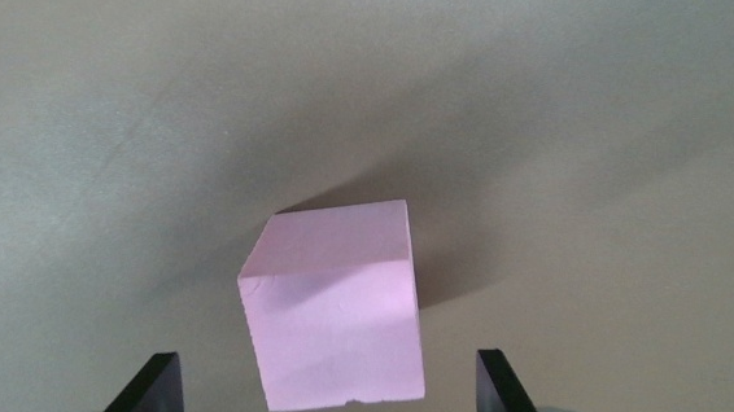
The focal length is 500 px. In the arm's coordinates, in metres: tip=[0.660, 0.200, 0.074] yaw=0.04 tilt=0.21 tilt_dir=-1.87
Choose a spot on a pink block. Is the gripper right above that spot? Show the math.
Pink block: pixel (327, 277)
Where the gripper would land: (338, 317)
Error right in the picture: about -0.003 m
Error up in the picture: about 0.016 m
Picture right, in the arm's axes = (cos(yaw), sin(yaw)) = (cos(0.04), sin(0.04)) = (0.999, 0.040)
Picture up, in the arm's axes = (-sin(yaw), cos(yaw)) = (-0.040, 0.999)
Move = error right * picture right + error up * picture up = -0.003 * (0.999, 0.040) + 0.016 * (-0.040, 0.999) = (-0.004, 0.016) m
Goal = tip + move = (0.660, 0.200) + (-0.004, 0.016) = (0.656, 0.216) m
Length of the move = sqrt((-0.004)^2 + 0.016^2) = 0.016 m
Lined up (within 0.02 m)? 0.016 < 0.02, so yes
